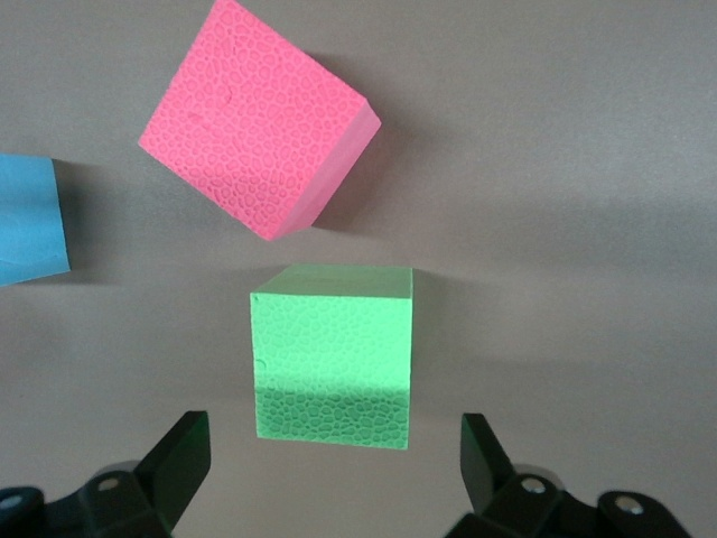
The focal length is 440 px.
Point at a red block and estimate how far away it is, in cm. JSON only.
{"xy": [261, 118], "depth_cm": 14.7}
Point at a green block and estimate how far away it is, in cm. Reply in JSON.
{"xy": [334, 353], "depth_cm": 15.9}
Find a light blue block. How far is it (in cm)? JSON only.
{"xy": [28, 219], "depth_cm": 21.2}
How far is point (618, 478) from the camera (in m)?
0.221
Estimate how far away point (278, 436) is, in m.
0.169
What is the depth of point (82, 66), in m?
0.214
